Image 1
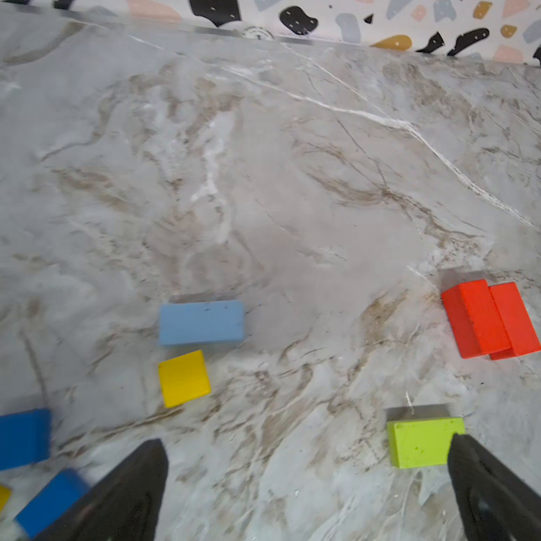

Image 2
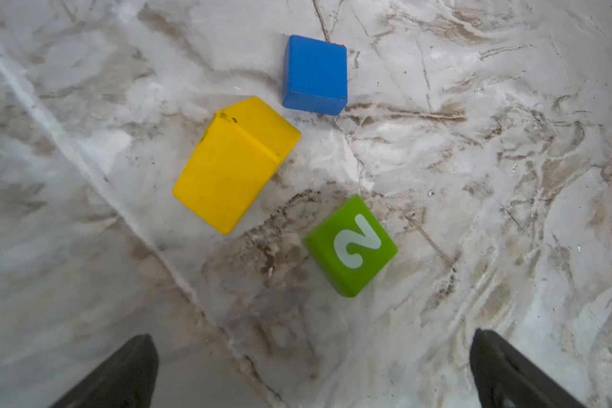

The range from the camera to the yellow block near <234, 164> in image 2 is 12.4 cm.
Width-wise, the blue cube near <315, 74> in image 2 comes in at 3.1 cm.
